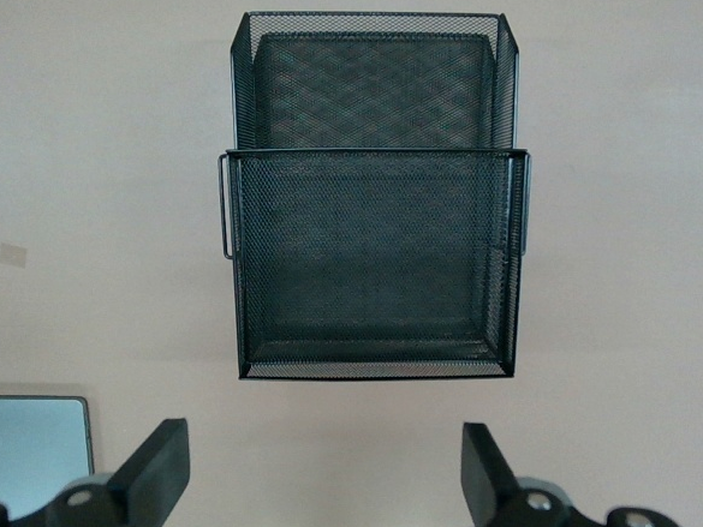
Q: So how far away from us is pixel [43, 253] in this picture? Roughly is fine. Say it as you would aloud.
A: fifty-five centimetres
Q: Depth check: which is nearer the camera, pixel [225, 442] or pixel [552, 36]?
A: pixel [552, 36]
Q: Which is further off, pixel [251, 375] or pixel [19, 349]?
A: pixel [19, 349]
